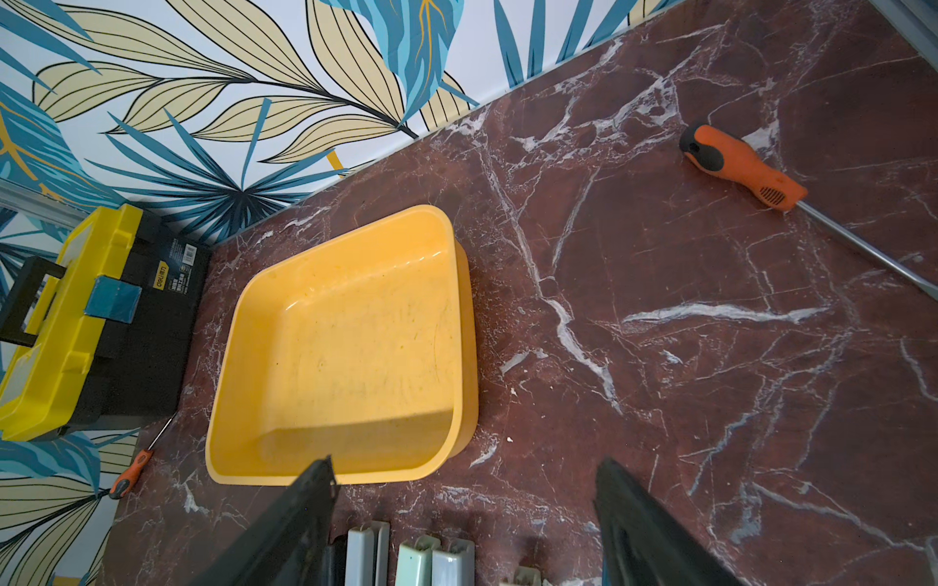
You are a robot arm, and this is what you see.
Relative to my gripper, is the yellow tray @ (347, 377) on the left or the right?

Left.

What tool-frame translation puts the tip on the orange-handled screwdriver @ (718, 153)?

Should be 21 cm right, 6 cm up and 23 cm forward.

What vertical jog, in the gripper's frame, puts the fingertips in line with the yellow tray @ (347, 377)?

The up/down offset of the yellow tray @ (347, 377) from the tool axis, in the tool frame, is 19 cm down.

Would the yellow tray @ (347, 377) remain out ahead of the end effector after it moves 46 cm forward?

No

